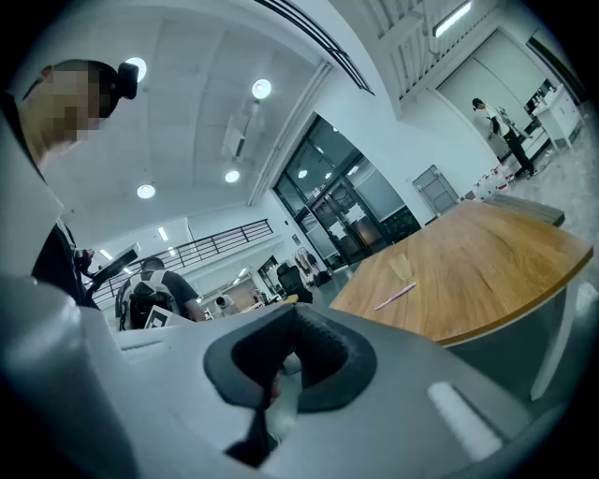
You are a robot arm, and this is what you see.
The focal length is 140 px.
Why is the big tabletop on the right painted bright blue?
It isn't blue; it's brown wood.
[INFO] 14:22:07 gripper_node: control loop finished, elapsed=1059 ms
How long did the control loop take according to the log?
The log says the control loop took 1059 ms.
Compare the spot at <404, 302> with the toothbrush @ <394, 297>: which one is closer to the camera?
The spot at <404, 302>.
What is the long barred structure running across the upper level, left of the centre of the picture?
It's a dark railing along an upper level.
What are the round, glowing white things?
Ceiling lights.
